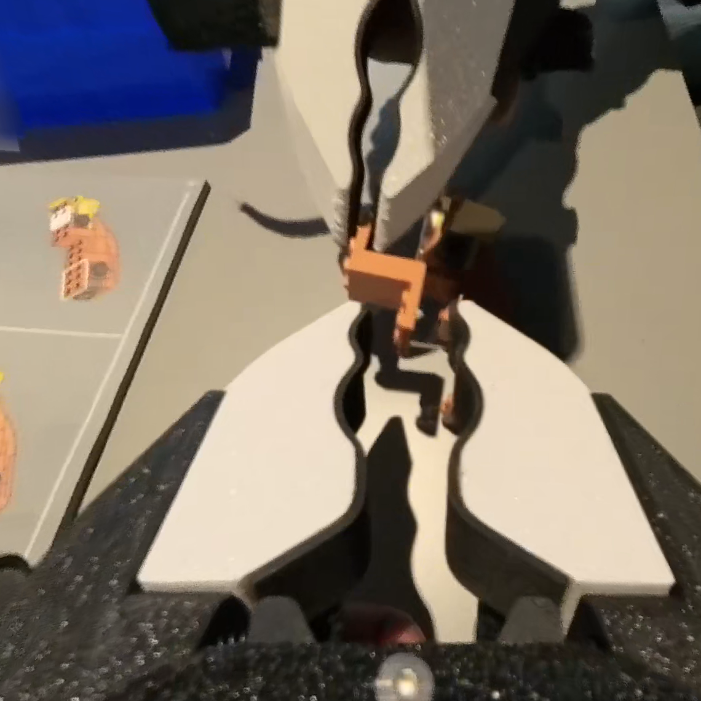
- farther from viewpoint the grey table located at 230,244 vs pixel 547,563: grey table located at 230,244
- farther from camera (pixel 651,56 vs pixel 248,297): pixel 651,56
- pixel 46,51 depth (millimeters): 260
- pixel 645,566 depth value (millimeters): 59
